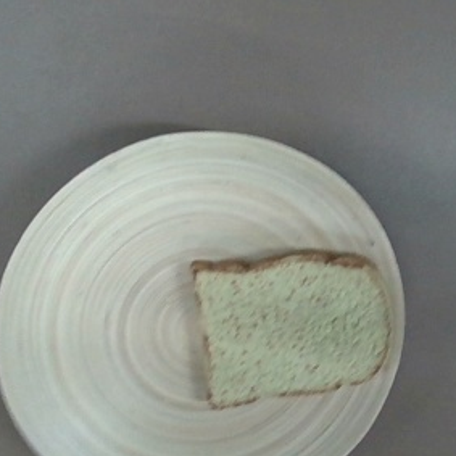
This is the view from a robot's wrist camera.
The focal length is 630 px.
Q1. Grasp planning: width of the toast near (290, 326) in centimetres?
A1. The span of the toast near (290, 326) from edge to edge is 14.5 cm.

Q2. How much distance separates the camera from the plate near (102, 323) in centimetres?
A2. The z-distance from the camera to the plate near (102, 323) is 46.9 cm.

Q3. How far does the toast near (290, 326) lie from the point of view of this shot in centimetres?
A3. The estimated depth of the toast near (290, 326) from the camera is 47.8 cm.

